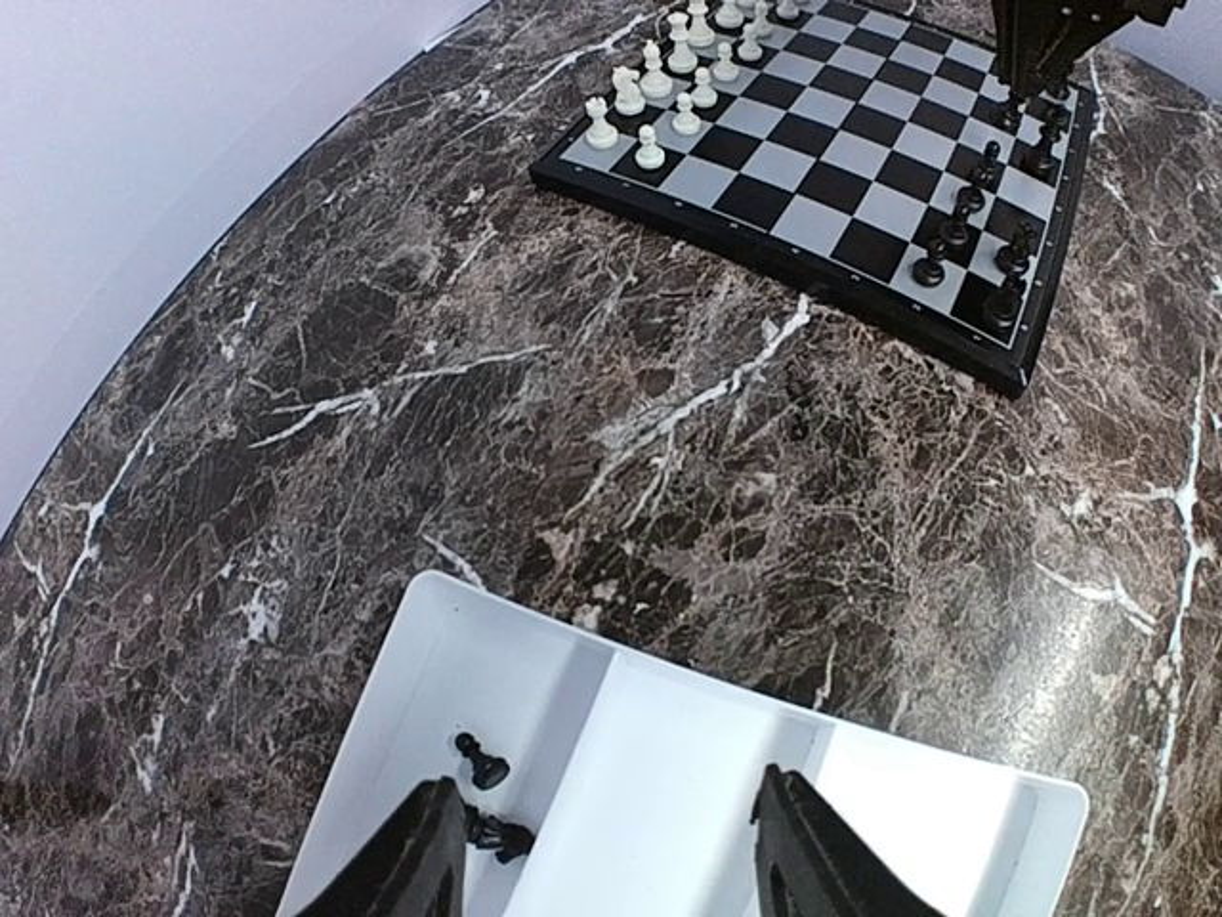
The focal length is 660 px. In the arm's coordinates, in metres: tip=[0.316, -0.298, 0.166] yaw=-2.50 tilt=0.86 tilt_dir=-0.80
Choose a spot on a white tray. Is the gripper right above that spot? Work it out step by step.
White tray: at (638, 755)
Where the gripper would land: (667, 771)
Offset right in the image ~ -0.011 m
Offset up in the image ~ 0.007 m
Image right, in the arm's axes = (cos(yaw), sin(yaw)) = (cos(-2.50), sin(-2.50)) = (-0.801, -0.598)
Image up, in the arm's axes = (-sin(yaw), cos(yaw)) = (0.598, -0.801)
Move = offset right * image right + offset up * image up = -0.011 * (-0.801, -0.598) + 0.007 * (0.598, -0.801) = (0.013, 0.001) m
Target = tip + move = (0.316, -0.298) + (0.013, 0.001) = (0.329, -0.297) m
Length of the move = sqrt(0.013**2 + 0.001**2) = 0.013 m
Lined up (within 0.02 m)? 0.013 < 0.02, so yes
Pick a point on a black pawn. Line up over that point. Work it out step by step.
Black pawn: at (489, 768)
Where the gripper would land: (667, 771)
Offset right in the image ~ -0.067 m
Offset up in the image ~ 0.001 m
Image right, in the arm's axes = (cos(yaw), sin(yaw)) = (cos(-2.50), sin(-2.50)) = (-0.801, -0.598)
Image up, in the arm's axes = (-sin(yaw), cos(yaw)) = (0.598, -0.801)
Move = offset right * image right + offset up * image up = -0.067 * (-0.801, -0.598) + 0.001 * (0.598, -0.801) = (0.054, 0.039) m
Target = tip + move = (0.316, -0.298) + (0.054, 0.039) = (0.370, -0.259) m
Length of the move = sqrt(0.054**2 + 0.039**2) = 0.067 m
Lined up before moving (within 0.02 m)? 0.067 >= 0.02, so no
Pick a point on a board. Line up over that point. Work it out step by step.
Board: at (829, 161)
Where the gripper would land: (667, 771)
Offset right in the image ~ 0.106 m
Offset up in the image ~ 0.285 m
Image right, in the arm's axes = (cos(yaw), sin(yaw)) = (cos(-2.50), sin(-2.50)) = (-0.801, -0.598)
Image up, in the arm's axes = (-sin(yaw), cos(yaw)) = (0.598, -0.801)
Move = offset right * image right + offset up * image up = 0.106 * (-0.801, -0.598) + 0.285 * (0.598, -0.801) = (0.086, -0.292) m
Target = tip + move = (0.316, -0.298) + (0.086, -0.292) = (0.402, -0.590) m
Length of the move = sqrt(0.086**2 + (-0.292)**2) = 0.304 m
Lined up before moving (within 0.02 m)? 0.304 >= 0.02, so no
